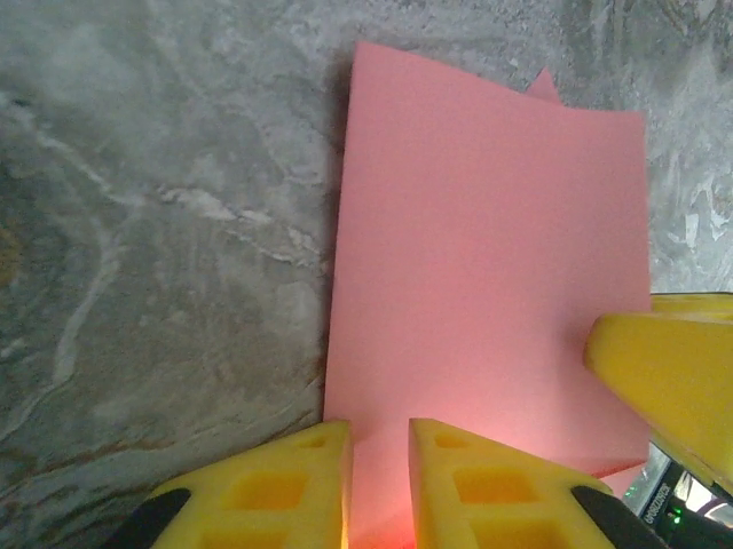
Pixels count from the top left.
viewer distance to the sheet near (480, 253) (mm): 106
depth order point (440, 285) vs point (116, 526) - farther: point (440, 285)
point (443, 25) range from camera (mm): 91
point (254, 104) depth estimate (mm): 68
depth to point (660, 523) (mm): 337
point-to-point distance the sheet near (480, 253)–point (349, 183) (mm): 40
viewer distance to point (349, 183) (mm): 82
